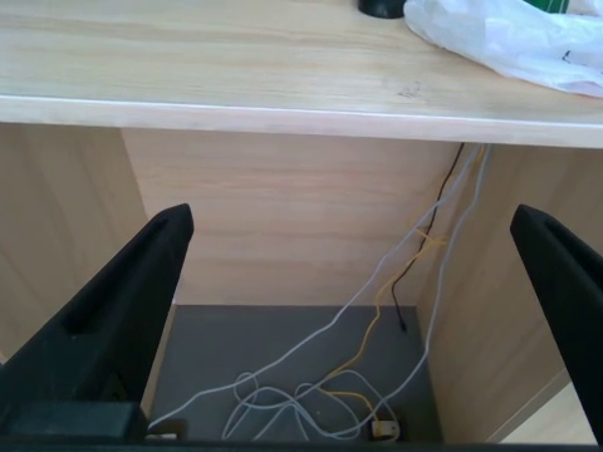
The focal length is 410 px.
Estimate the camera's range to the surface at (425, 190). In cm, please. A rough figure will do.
92 cm.

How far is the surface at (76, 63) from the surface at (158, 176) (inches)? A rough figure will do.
24 in.

